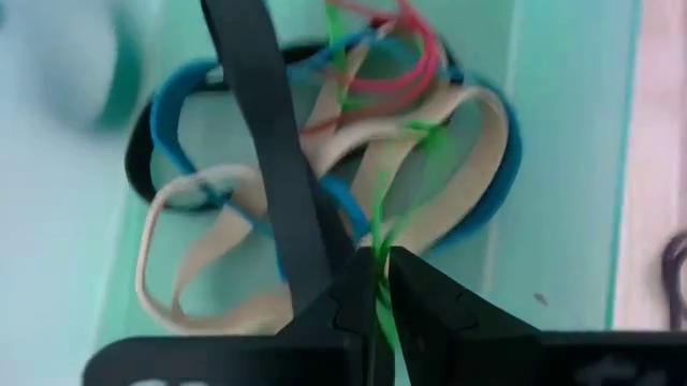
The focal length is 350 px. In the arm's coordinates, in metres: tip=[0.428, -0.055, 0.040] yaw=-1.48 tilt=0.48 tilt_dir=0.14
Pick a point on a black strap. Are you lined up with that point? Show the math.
Black strap: at (313, 242)
Spot straight below the gripper: (373, 253)
Error right in the image: about -0.021 m
Error up in the image: about 0.005 m
Image right, in the arm's axes = (cos(yaw), sin(yaw)) = (cos(-1.48), sin(-1.48)) = (0.091, -0.996)
Image up, in the arm's axes = (-sin(yaw), cos(yaw)) = (0.996, 0.091)
Move = error right * image right + error up * image up = -0.021 * (0.091, -0.996) + 0.005 * (0.996, 0.091) = (0.003, 0.021) m
Target = tip + move = (0.428, -0.055) + (0.003, 0.021) = (0.431, -0.034) m
Distance to move = sqrt(0.003^2 + 0.021^2) = 0.021 m
Lined up (within 0.02 m)? 0.021 >= 0.02, so no
